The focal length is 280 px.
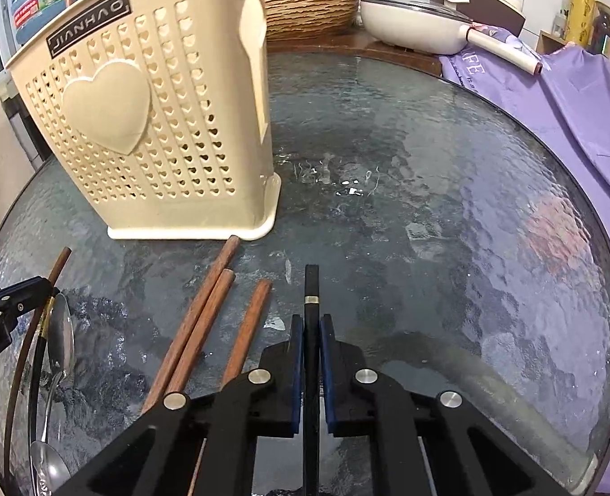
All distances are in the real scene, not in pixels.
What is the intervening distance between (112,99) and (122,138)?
0.073 feet

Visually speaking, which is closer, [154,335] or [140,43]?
[140,43]

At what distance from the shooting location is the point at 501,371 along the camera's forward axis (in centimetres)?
11.0

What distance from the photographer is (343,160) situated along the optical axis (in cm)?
21.3

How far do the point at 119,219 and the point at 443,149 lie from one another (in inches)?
10.98

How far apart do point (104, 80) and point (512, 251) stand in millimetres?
256

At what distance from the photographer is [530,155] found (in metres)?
0.23

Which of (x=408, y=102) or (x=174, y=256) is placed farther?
(x=408, y=102)

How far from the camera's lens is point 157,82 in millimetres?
85

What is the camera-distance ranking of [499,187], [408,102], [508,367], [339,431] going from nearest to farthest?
[339,431], [508,367], [499,187], [408,102]

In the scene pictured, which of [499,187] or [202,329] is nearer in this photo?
[202,329]

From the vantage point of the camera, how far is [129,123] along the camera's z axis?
0.322 feet

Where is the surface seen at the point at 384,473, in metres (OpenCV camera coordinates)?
(0.016, 0.045, 0.040)

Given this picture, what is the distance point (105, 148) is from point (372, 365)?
0.574 feet

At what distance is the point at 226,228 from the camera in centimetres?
16.4

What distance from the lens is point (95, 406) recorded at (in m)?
0.10

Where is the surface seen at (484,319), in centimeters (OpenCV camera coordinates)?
(10.2, 4.0, 12.9)

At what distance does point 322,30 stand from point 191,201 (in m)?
0.65

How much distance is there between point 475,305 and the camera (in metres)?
0.14

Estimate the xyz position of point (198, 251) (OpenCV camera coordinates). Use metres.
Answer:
(-0.067, 0.002, 0.165)

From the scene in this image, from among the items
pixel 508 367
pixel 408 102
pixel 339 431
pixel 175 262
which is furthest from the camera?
pixel 408 102

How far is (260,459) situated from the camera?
0.311 ft

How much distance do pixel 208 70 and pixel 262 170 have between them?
68 millimetres
